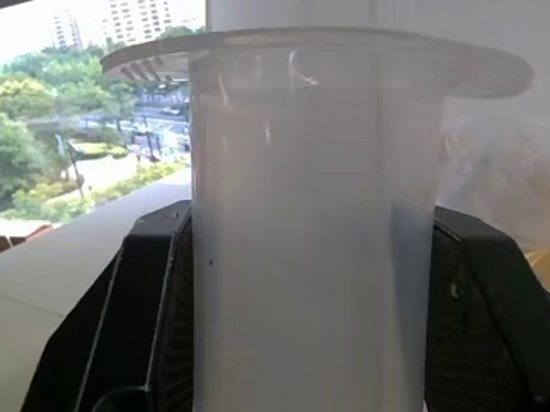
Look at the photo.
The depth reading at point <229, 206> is 0.082 m.
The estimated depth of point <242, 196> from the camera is 0.081 m.
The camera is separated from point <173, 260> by 0.076 m.
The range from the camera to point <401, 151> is 0.080 m.
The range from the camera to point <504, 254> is 0.075 m.
